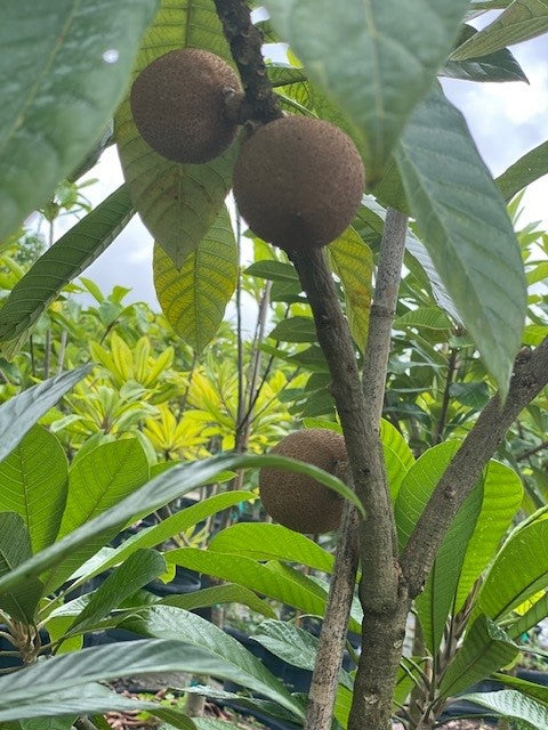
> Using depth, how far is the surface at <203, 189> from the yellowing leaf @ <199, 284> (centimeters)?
~11.6 cm
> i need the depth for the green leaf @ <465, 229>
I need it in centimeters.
~82.0 cm
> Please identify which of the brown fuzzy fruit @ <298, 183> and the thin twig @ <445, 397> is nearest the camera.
the brown fuzzy fruit
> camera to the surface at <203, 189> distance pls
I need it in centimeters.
~101.5 cm
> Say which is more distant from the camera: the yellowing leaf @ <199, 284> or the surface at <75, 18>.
the yellowing leaf @ <199, 284>
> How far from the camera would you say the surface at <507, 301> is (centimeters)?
~81.8 cm
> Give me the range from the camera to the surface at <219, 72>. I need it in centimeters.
~91.7 cm
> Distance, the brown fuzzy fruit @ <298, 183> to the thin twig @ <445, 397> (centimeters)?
~99.8 cm
